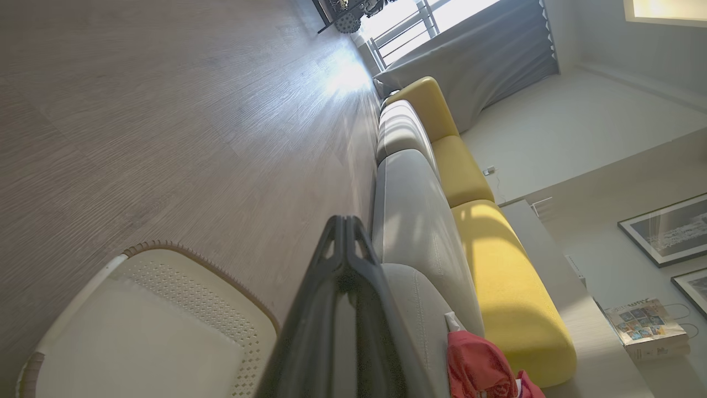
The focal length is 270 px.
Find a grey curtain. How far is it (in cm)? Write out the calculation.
Position in the image: (474, 61)
Opposite edges: (450, 28), (496, 101)
Apparent span = √((496 − 450)² + (101 − 28)²) = 86 px
Actual span ≈ 111.0 cm
Depth = focal length × actual span / apparent span = 270 × 111.0 / 86 = 348.5 cm
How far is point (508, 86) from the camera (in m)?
3.53
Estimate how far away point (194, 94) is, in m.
0.72
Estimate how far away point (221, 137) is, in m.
0.74
